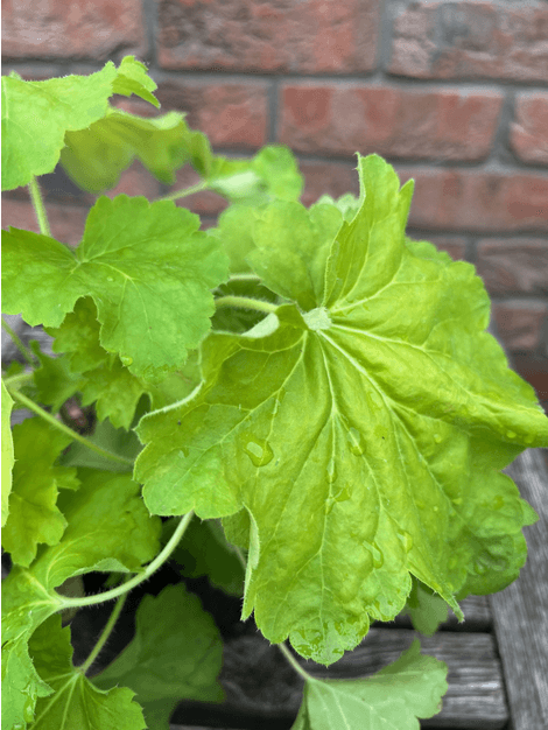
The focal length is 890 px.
- the lobed leaf @ 377,696-to-red brick @ 387,120 depth gap: 37 centimeters
- nearest to cam (the spot at 8,165|the large green leaf @ 169,652): the spot at 8,165
- the spot at 377,467 distance from viewpoint: 41 centimeters
- the spot at 412,415 camera range: 43 centimeters
- depth of the spot at 448,393: 43 centimeters
